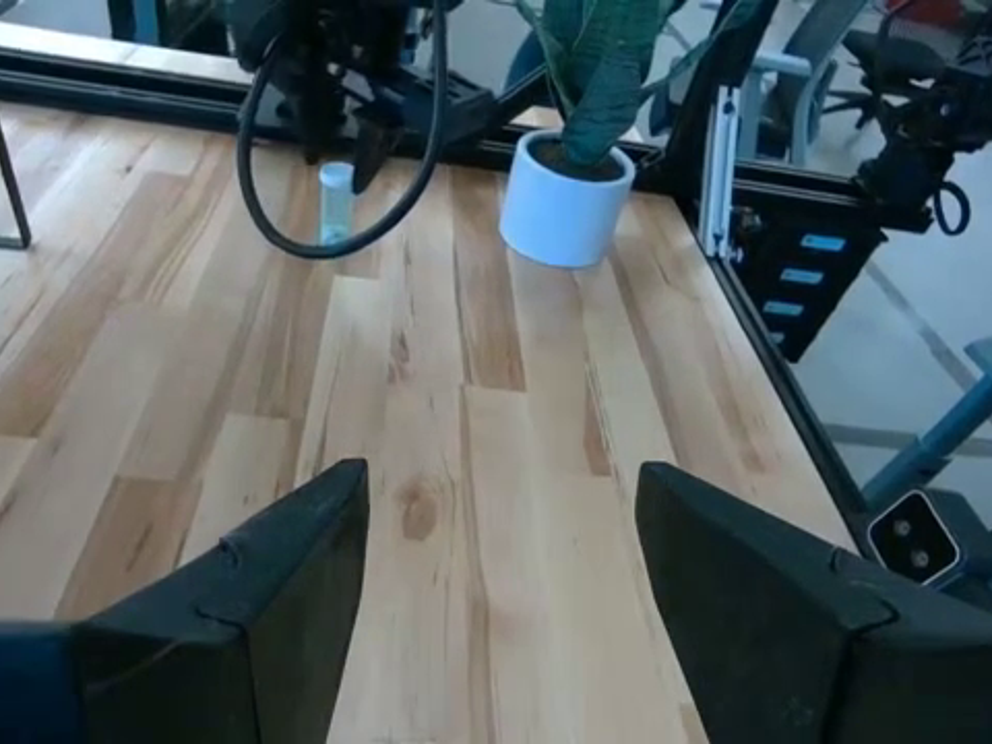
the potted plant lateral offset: Right by 82 mm.
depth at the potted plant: 442 mm.
